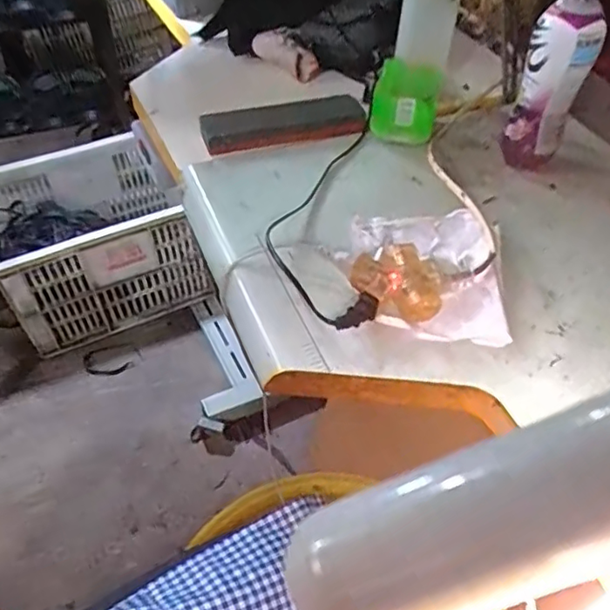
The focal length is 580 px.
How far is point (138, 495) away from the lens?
3.975 feet

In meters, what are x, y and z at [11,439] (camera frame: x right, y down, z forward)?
(-0.676, 0.310, 1.326)

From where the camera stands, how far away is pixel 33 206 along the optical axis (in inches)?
63.17

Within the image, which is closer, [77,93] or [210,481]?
[210,481]

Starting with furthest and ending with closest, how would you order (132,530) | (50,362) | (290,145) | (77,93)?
(77,93)
(50,362)
(132,530)
(290,145)

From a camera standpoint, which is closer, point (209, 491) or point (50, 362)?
point (209, 491)

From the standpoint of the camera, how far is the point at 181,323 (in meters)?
1.590

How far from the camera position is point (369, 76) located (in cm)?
82.3

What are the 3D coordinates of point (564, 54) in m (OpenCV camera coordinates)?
(0.258, -0.250, 0.573)

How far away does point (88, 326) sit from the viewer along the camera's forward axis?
4.800 ft

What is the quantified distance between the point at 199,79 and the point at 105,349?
85.4 cm

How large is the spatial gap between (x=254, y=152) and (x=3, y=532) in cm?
100.0

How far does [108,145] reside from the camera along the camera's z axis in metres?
1.507

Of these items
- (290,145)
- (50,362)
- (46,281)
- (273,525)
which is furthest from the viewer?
(50,362)

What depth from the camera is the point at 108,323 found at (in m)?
1.487

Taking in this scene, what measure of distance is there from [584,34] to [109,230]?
3.319 ft

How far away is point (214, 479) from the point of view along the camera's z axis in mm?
1216

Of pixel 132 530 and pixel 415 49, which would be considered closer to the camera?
pixel 415 49

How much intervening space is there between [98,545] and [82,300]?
566 millimetres

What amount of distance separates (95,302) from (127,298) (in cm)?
7.9

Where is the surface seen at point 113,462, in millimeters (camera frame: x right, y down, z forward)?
(-419, 345, 1261)

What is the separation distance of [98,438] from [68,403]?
131 mm

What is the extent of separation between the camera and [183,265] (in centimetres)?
148.3
